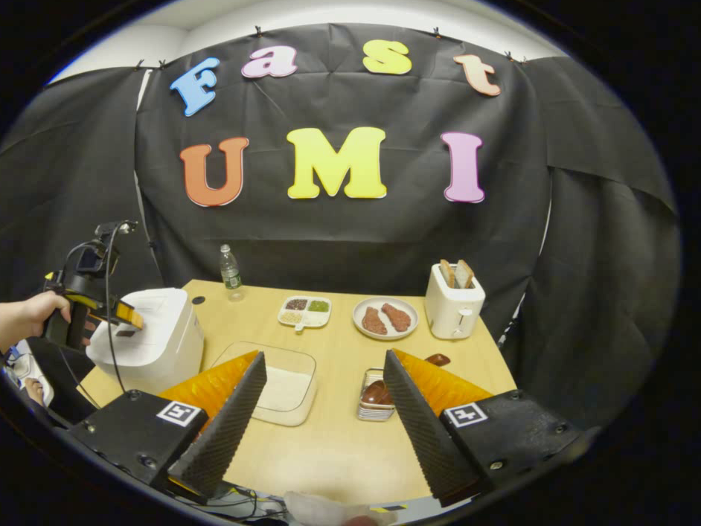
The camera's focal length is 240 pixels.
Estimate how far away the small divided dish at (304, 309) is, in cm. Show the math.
Actual span ≈ 16.5 cm
Opposite edges: (278, 313), (330, 313)
Span in pixels = 330 − 278 = 52 px
Distance from the camera = focal length × actual span / span in pixels = 240 × 16.5 / 52 = 76.2 cm
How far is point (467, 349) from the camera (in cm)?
53.1
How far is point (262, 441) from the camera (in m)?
0.322
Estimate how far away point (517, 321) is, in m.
0.885
